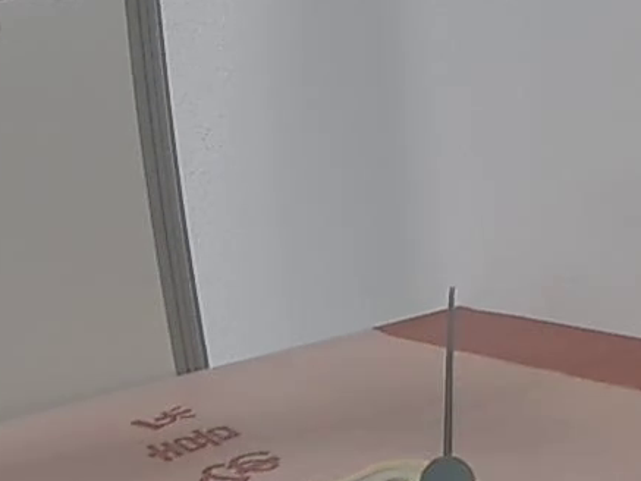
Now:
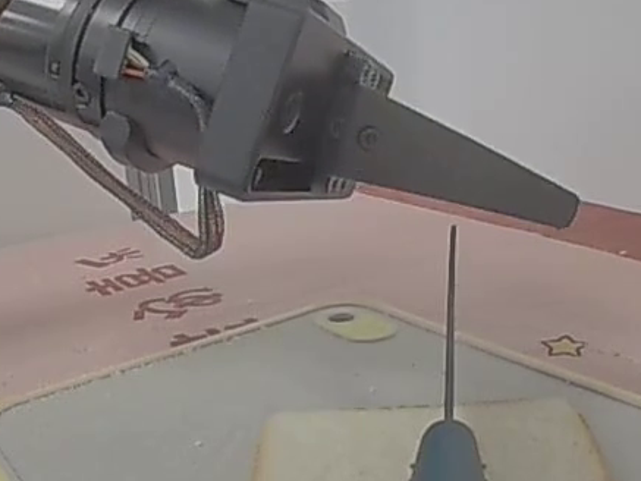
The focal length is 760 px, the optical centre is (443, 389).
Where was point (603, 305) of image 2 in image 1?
[635, 450]
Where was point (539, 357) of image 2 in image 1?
out of view
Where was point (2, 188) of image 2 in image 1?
[53, 350]
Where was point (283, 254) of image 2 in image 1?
[328, 407]
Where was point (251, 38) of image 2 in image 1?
moved
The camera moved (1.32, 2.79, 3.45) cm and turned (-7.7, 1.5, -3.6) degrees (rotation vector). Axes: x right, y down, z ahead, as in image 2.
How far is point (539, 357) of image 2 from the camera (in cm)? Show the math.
In image 1: out of view, so can't triangulate
Estimated depth ≈ 32.7 cm
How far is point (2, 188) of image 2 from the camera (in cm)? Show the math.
In image 1: (53, 350)
Lens distortion: too large to triangulate
Estimated depth ≈ 54.9 cm
